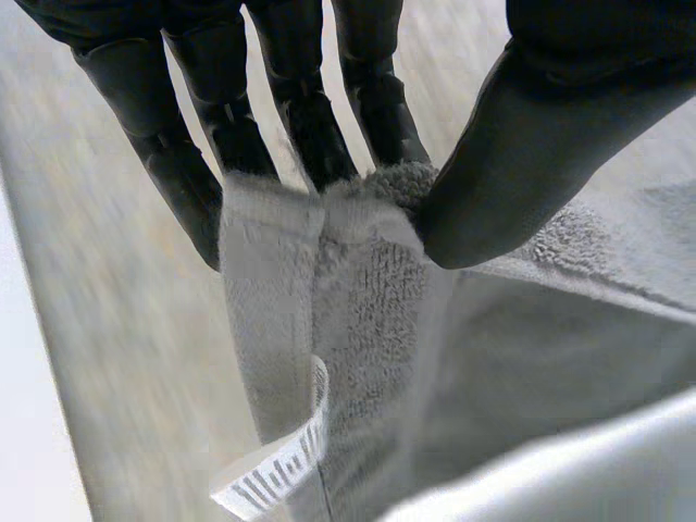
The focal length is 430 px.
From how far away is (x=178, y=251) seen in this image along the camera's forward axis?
557 mm

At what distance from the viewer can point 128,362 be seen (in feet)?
1.75

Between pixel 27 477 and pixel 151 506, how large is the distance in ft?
0.46

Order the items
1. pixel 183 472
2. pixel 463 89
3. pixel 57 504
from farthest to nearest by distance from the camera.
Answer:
1. pixel 463 89
2. pixel 183 472
3. pixel 57 504

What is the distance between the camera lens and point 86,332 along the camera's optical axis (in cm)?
53.2

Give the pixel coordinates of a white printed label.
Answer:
(271, 472)

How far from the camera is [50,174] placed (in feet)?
1.80

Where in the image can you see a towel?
[381, 326]

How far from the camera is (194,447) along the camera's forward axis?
53.4 centimetres

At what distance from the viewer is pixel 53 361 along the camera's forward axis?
524 millimetres

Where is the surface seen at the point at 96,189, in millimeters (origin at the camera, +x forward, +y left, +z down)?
(552, 330, -98)

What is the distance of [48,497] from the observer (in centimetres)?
44.7

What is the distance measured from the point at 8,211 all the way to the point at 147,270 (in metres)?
0.19

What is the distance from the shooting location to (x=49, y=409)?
1.649 ft

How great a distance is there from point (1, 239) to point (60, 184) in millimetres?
96

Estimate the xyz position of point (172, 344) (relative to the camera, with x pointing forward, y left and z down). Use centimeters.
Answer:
(54.4, 22.6, 10.2)

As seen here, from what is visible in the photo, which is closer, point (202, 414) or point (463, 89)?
point (202, 414)

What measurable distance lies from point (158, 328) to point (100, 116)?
0.29 metres
